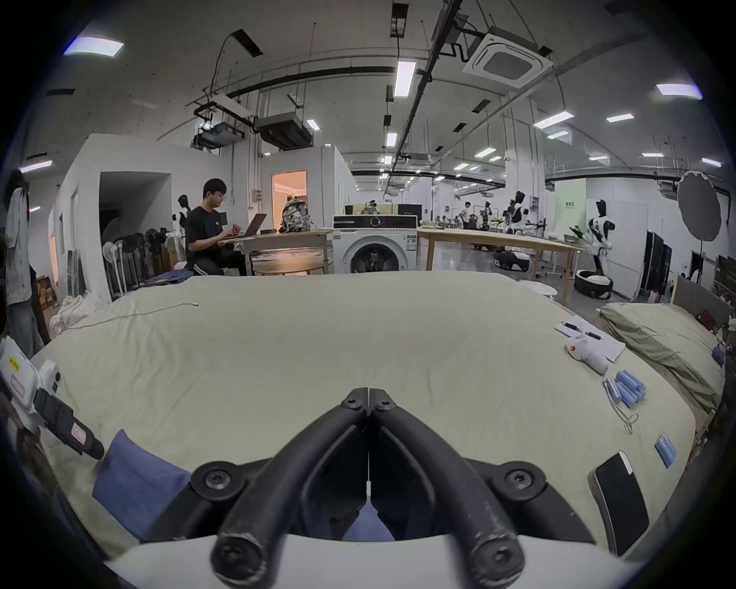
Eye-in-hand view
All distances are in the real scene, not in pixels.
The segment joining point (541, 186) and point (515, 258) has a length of 353 cm.
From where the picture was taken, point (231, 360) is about 37 cm away.
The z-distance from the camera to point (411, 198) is 748 cm.
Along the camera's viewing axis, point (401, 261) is 152 cm out.
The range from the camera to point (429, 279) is 89 cm.
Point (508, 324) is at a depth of 49 cm.
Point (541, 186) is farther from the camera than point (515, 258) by 106 cm.
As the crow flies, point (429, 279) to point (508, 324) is 43 cm.
